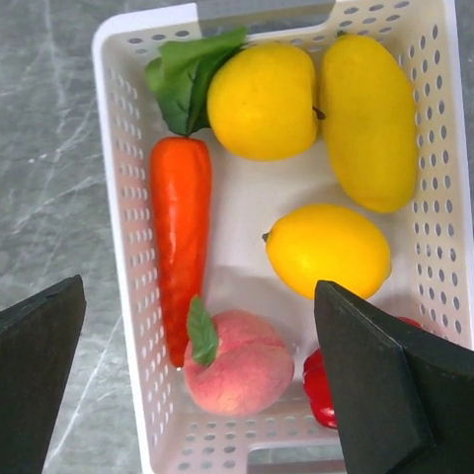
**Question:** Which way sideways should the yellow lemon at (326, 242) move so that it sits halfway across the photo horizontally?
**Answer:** Left.

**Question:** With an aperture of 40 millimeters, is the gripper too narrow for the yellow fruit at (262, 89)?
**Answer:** Yes.

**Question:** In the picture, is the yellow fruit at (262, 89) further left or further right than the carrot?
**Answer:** Right.

